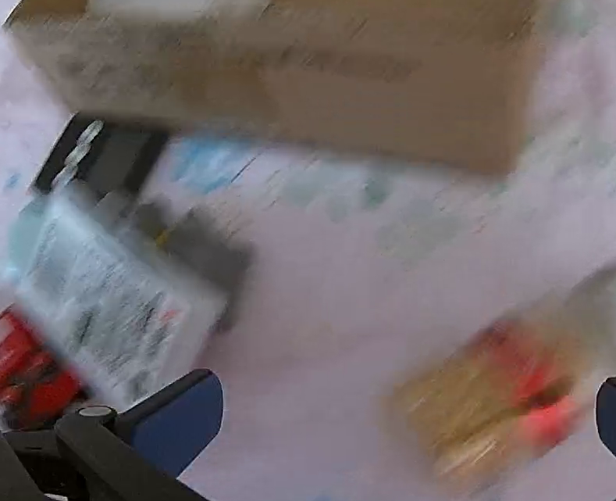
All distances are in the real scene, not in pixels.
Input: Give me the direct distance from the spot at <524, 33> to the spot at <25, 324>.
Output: about 22.2cm
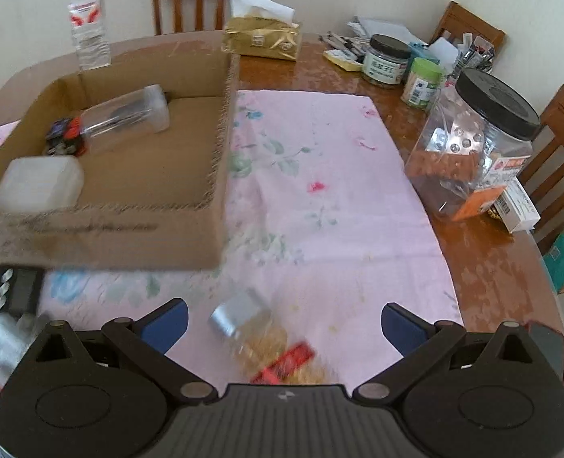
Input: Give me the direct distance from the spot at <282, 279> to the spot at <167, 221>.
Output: about 10.3cm
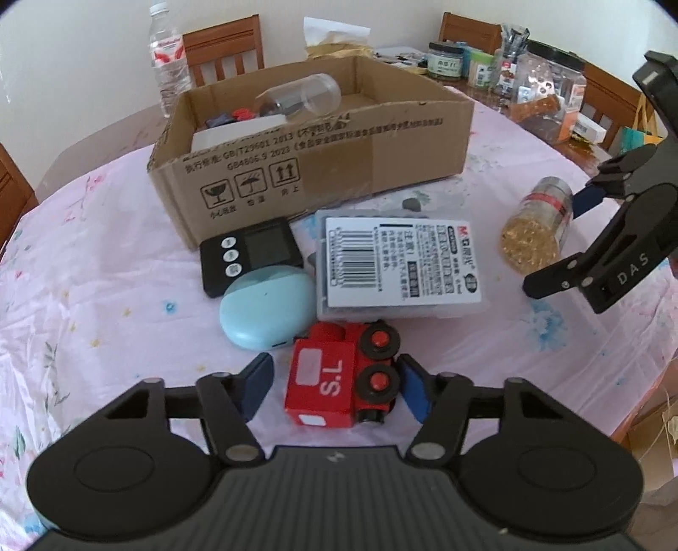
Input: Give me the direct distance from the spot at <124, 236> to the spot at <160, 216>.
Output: about 4.0cm
